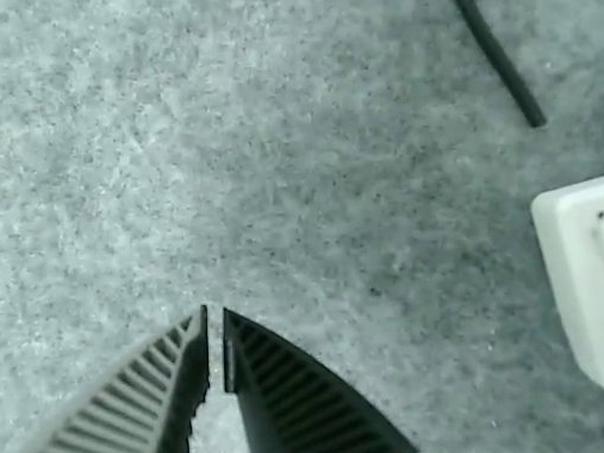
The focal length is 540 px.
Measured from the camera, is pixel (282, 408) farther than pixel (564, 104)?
no
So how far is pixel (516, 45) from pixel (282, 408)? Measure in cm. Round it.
approx. 11 cm
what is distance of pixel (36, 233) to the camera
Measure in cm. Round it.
approx. 15 cm
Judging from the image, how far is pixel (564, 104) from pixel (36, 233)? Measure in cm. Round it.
approx. 15 cm
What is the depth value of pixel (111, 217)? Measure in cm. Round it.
approx. 15 cm
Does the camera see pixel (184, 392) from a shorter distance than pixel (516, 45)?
yes
